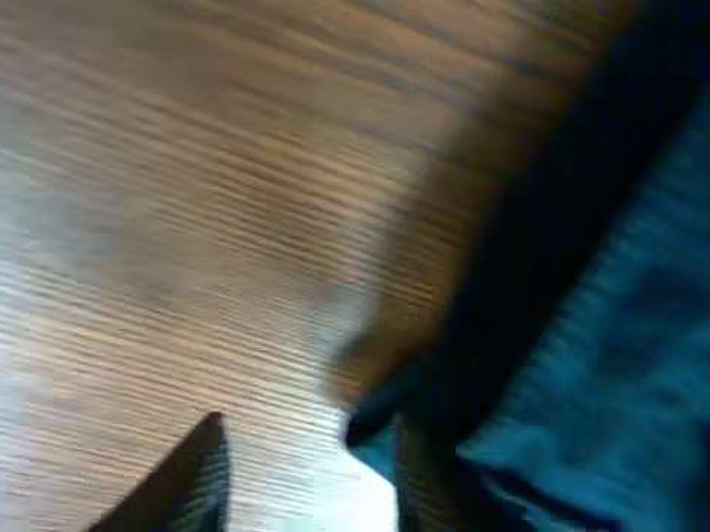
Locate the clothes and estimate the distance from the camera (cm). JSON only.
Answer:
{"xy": [641, 340], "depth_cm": 12.9}

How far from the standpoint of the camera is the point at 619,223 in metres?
0.116

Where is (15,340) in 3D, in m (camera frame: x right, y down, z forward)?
(-0.077, 0.017, 0.102)

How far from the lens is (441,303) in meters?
0.117

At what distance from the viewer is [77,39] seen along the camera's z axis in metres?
0.084

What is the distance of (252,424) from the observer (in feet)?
0.394

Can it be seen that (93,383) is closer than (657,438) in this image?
Yes

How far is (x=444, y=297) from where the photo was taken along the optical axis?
0.116 m

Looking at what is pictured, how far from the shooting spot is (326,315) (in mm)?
113

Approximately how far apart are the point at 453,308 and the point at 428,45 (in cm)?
5.9

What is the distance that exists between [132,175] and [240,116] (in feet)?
0.082

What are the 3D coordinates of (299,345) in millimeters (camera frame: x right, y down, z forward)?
(-13, 19, 114)

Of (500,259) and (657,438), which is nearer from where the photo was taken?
(500,259)

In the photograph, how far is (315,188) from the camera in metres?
0.101

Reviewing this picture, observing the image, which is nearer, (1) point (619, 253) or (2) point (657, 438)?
(1) point (619, 253)

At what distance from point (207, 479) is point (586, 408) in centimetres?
10.3

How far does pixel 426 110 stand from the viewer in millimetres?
100

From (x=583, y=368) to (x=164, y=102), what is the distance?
118mm
